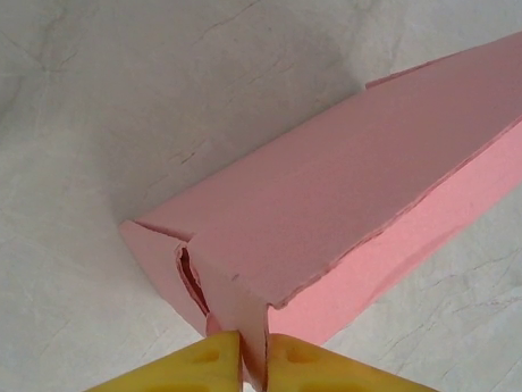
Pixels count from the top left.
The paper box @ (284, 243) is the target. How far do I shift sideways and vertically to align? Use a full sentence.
Centering the claw on the paper box @ (284, 243) means moving it 0.006 metres to the right and 0.023 metres up.

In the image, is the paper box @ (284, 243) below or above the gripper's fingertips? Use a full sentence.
In the image, the paper box @ (284, 243) is above the gripper's fingertips.

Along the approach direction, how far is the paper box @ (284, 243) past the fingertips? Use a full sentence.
The forward distance from the fingertips along the gripper's axis to the paper box @ (284, 243) is 0.008 metres.

